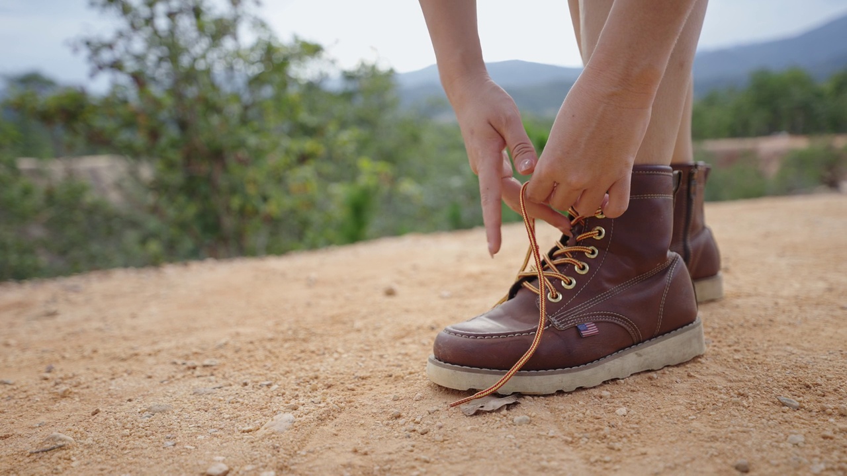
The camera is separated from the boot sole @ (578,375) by 0.68 metres.
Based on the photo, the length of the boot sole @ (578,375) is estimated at 0.27 metres.
